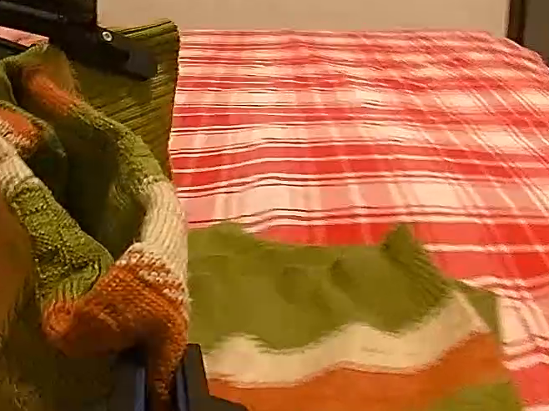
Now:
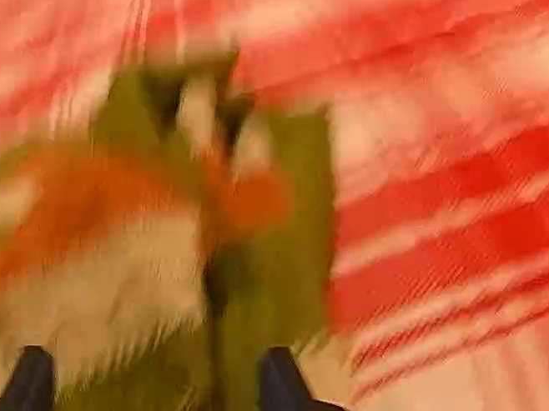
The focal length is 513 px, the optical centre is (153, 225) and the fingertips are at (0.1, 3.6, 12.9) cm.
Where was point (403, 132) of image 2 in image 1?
[543, 326]
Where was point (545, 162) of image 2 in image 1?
out of view
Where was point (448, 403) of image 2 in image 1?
out of view
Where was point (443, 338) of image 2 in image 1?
out of view
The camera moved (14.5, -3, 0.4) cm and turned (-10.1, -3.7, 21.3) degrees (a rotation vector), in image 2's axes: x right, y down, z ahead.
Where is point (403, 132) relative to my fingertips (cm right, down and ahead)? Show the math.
Same point in image 1: (543, 326)
Lens distortion: too large to triangulate
Estimated depth ≈ 23.9 cm
Right of the camera ≈ 12.8 cm
Down from the camera ≈ -4.8 cm
From the fingertips = (right, down, depth) - fingertips = (12.8, -4.8, 23.9) - (0.1, 3.6, 12.9) = (12.7, -8.4, 11.0) cm
Would closing now pinch that exact spot? no
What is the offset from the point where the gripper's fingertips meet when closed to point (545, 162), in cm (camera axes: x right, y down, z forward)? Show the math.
Same point in image 1: out of view, so can't triangulate
Estimated depth ≈ 18.5 cm
Right of the camera ≈ 18.1 cm
Down from the camera ≈ -2.9 cm
From the fingertips = (right, down, depth) - fingertips = (18.1, -2.9, 18.5) - (0.1, 3.6, 12.9) = (18.0, -6.5, 5.6) cm
Would closing now pinch that exact spot? no
